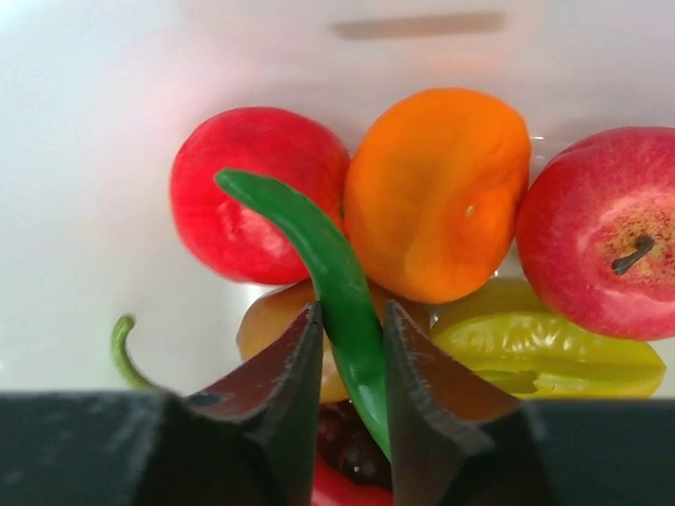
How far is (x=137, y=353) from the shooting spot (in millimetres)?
315

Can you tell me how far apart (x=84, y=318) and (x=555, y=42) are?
33.2cm

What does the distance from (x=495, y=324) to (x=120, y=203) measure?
0.779 ft

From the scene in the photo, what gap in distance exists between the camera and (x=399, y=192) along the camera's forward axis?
165mm

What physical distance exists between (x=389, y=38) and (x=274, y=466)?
20.9cm

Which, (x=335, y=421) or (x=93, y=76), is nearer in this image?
(x=335, y=421)

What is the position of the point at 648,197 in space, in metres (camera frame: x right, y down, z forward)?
(0.095, -0.017, 0.134)

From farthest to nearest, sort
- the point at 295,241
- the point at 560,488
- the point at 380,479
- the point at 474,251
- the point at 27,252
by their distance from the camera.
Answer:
the point at 27,252
the point at 380,479
the point at 474,251
the point at 295,241
the point at 560,488

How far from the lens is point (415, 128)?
0.168 metres

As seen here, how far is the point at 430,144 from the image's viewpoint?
0.163m

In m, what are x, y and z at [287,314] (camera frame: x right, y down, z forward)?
(-0.022, 0.027, 0.201)

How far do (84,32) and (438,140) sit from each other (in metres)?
0.237

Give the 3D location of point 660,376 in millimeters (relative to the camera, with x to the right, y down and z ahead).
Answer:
(131, 50, 177)

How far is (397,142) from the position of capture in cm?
16.9

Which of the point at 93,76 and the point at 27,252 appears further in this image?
the point at 27,252

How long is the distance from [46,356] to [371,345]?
0.308 metres

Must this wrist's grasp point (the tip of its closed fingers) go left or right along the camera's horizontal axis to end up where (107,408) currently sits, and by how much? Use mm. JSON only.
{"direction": "left", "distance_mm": 22}

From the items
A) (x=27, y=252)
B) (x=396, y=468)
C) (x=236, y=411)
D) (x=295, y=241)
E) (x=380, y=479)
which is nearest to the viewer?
(x=236, y=411)

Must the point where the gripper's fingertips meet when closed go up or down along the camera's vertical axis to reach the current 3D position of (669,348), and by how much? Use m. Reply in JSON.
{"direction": "down", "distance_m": 0.025}

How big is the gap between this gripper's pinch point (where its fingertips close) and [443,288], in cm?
4.1

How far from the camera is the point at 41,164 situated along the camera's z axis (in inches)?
12.19

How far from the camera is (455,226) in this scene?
0.162 metres

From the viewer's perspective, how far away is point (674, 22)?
0.180 m

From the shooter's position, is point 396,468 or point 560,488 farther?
point 396,468

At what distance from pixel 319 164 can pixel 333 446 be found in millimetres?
130

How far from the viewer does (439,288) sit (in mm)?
169

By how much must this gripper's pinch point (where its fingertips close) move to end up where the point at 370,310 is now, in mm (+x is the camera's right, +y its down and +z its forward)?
(5, -1, -6)
